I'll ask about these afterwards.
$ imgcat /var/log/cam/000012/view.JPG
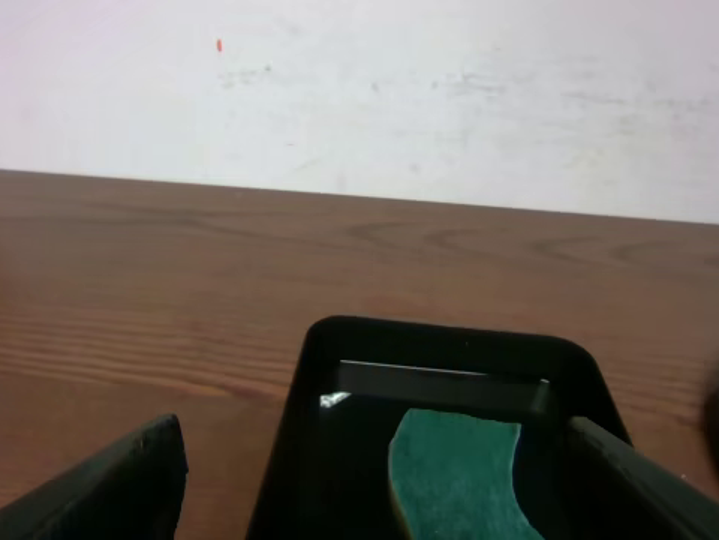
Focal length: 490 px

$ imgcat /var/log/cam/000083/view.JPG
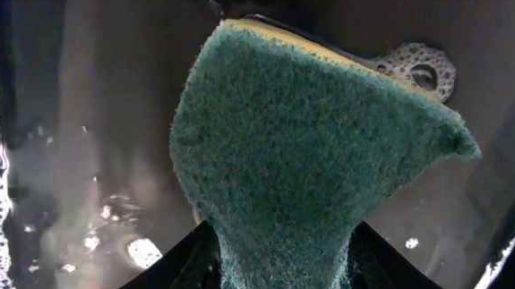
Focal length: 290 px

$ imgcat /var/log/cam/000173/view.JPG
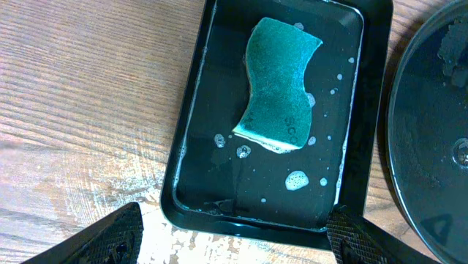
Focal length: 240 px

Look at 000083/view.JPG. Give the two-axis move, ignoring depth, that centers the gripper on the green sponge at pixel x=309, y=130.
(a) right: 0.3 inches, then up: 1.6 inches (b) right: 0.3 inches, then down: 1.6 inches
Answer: a
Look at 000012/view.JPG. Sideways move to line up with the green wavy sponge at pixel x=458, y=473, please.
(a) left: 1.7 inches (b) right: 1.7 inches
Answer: b
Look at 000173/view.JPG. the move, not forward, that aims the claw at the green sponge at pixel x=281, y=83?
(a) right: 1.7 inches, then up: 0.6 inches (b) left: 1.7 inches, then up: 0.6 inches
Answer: a
